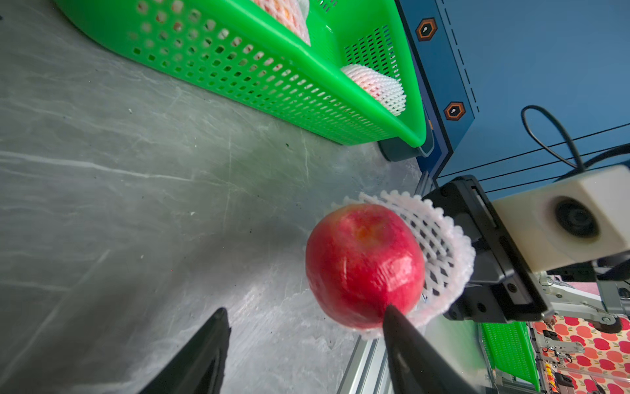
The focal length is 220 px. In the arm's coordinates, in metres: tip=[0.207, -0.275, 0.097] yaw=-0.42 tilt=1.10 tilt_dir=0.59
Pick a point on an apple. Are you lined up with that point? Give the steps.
Apple: pixel (365, 266)
Where the gripper would land if lowered straight down: (219, 308)
Offset right in the picture ≈ 0.012 m
Offset up in the picture ≈ 0.020 m
Picture right, in the arm's axes = (cos(yaw), sin(yaw)) = (cos(-0.42), sin(-0.42)) = (0.913, -0.408)
Picture up, in the arm's axes = (-sin(yaw), cos(yaw)) = (0.408, 0.913)
Move = offset right * picture right + offset up * picture up = 0.012 * (0.913, -0.408) + 0.020 * (0.408, 0.913) = (0.019, 0.013) m
Goal = tip + move = (0.207, -0.275) + (0.019, 0.013) = (0.226, -0.262) m
Length of the move = sqrt(0.019^2 + 0.013^2) = 0.023 m
Lined up (within 0.02 m)? 0.023 >= 0.02, so no
